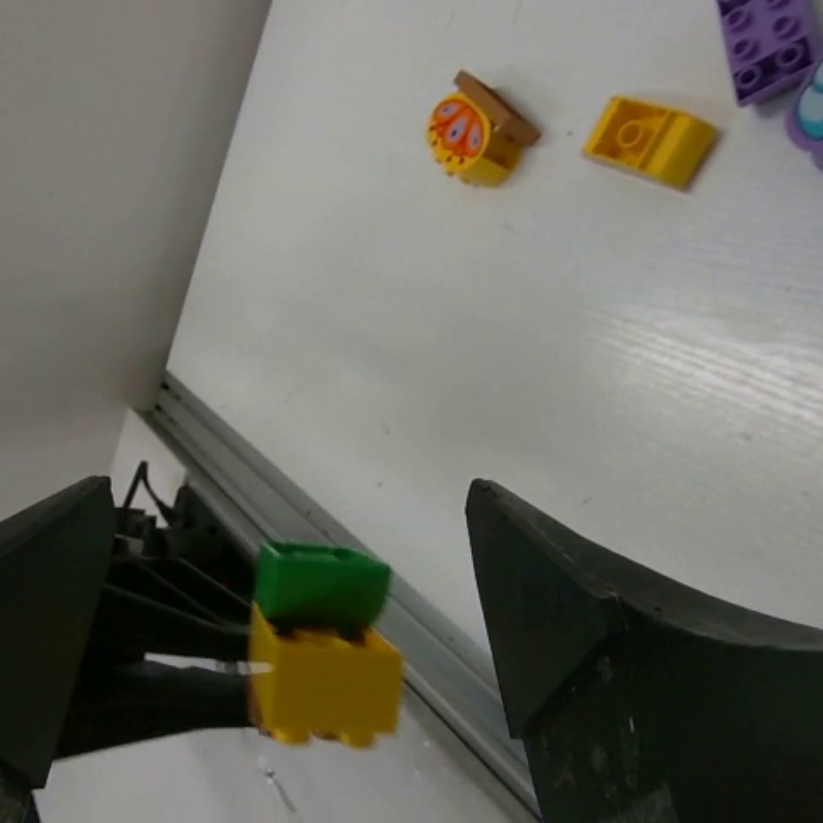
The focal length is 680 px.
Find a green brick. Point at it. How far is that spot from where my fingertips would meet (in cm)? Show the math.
Where the fingertips would meet: at (288, 493), depth ≈ 14.9 cm
Green brick: at (312, 587), depth ≈ 17.6 cm
Forward = object depth − fingertip depth = 17.6 − 14.9 = 2.7 cm
Right of the fingertips ≈ 0.5 cm
Down from the fingertips ≈ 2.8 cm
Straight-line distance = √(forward² + right² + down²) = √(2.7² + 0.5² + 2.8²) = 3.9 cm
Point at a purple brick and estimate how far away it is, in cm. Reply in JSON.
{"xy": [767, 33], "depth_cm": 29.5}
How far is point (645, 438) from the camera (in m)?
0.334
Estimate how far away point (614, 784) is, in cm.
7.6
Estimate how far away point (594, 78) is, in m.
0.383
